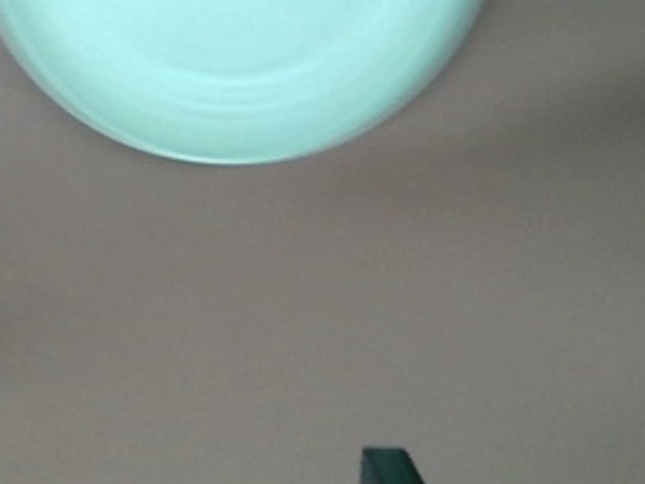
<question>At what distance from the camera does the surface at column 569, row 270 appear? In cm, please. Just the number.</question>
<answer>45.7</answer>
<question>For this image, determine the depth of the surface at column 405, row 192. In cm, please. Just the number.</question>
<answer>44.7</answer>
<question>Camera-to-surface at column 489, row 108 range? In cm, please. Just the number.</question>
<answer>42.8</answer>
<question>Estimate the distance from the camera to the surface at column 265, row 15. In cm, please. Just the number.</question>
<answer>41.3</answer>
